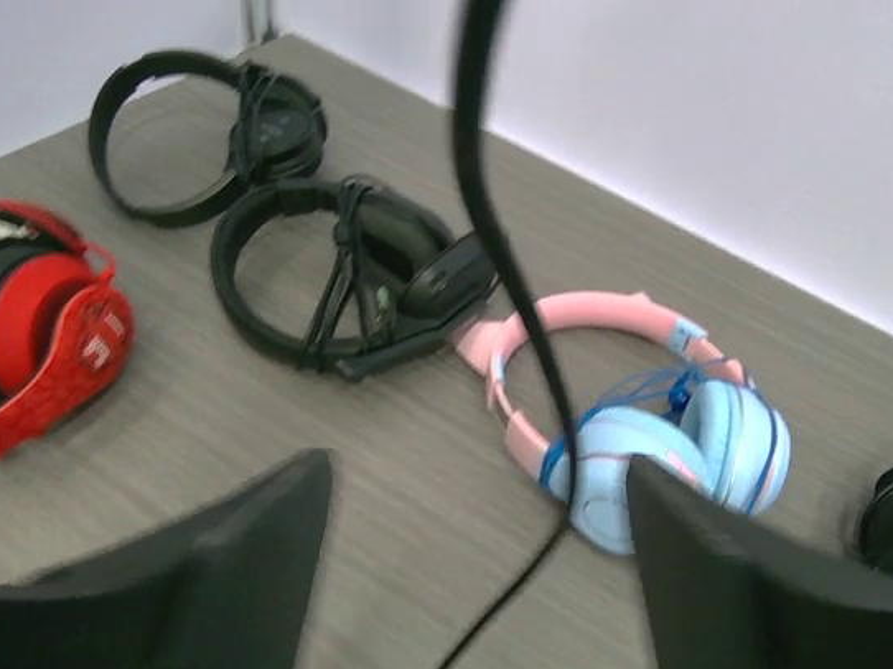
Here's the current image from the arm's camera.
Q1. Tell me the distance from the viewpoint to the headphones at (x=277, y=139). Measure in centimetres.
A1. It's roughly 48.3 cm from the lens.

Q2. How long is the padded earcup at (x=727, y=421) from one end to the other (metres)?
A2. Estimated 0.081 m.

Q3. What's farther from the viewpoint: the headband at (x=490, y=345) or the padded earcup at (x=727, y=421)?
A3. It's the headband.

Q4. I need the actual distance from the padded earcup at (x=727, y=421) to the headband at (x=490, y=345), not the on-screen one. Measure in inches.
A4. The distance is about 6.4 in.

